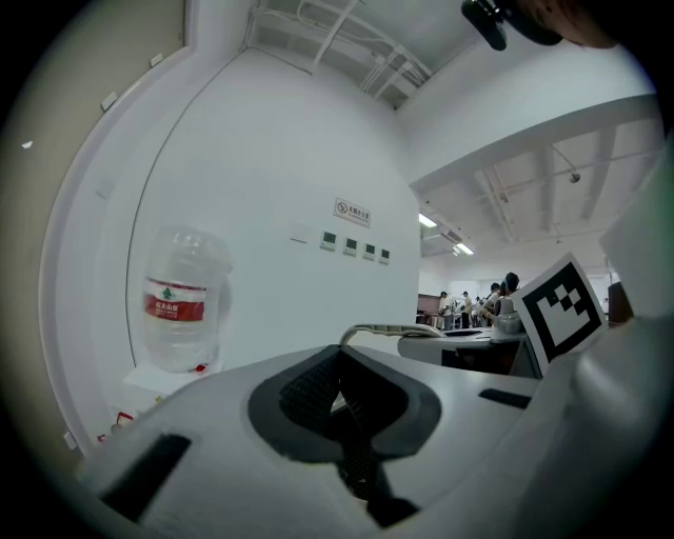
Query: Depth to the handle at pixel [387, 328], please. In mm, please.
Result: Approximately 189 millimeters.
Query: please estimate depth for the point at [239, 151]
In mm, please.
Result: 629 millimeters from the camera.
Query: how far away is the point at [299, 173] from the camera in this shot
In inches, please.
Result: Its depth is about 30.7 inches.
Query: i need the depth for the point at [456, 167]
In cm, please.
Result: 96.8 centimeters, roughly.
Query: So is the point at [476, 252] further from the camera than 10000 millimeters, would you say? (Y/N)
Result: N
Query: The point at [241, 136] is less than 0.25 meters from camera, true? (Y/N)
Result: N
